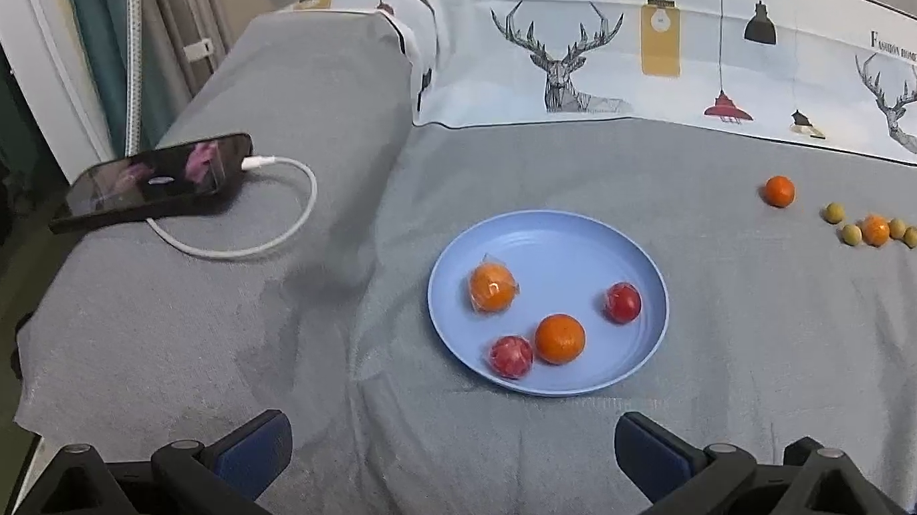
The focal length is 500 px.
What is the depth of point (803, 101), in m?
0.604
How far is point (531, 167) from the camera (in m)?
0.555
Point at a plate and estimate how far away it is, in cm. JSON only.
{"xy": [645, 278], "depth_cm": 41.0}
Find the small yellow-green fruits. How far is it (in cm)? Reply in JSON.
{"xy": [850, 234], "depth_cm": 43.2}
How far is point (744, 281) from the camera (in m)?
0.419
